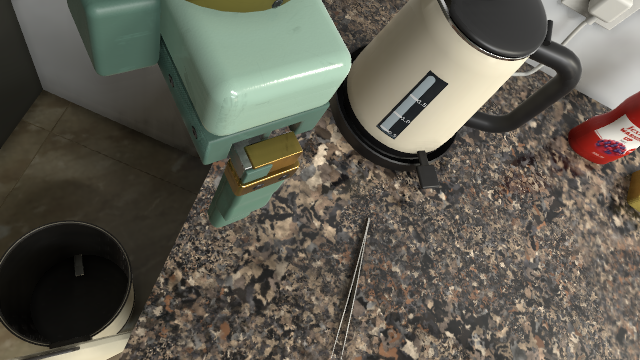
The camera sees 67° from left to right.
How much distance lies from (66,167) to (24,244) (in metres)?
0.428

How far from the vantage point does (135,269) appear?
4.350ft

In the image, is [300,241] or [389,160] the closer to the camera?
[300,241]

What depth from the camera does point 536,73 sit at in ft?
2.517

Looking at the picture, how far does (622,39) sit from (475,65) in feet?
1.232

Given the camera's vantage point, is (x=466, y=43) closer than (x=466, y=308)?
Yes

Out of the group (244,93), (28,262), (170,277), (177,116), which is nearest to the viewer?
(244,93)

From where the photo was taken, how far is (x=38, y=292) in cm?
120.9

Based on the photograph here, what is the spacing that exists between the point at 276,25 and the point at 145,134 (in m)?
1.422

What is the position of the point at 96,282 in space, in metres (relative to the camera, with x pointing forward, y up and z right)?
(1.259, -0.268, -0.584)

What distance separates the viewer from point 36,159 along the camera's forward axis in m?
1.339

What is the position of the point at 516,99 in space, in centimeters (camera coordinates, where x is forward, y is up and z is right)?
(73.2, 12.2, 29.9)

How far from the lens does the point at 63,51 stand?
3.896 ft

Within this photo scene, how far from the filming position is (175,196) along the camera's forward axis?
4.693ft

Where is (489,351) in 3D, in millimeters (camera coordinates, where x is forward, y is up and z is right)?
(572, -203, 201)

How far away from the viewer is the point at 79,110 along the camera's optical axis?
1.425m

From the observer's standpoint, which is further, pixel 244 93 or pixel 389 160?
pixel 389 160

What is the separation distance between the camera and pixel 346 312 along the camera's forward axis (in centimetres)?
53.1

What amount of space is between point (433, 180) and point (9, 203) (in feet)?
3.908

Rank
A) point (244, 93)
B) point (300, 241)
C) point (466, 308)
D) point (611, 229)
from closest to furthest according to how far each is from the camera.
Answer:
point (244, 93), point (300, 241), point (466, 308), point (611, 229)

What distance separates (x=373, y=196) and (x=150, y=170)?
3.334 ft

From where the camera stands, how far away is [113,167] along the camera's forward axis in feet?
4.594

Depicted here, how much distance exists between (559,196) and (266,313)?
18.03 inches
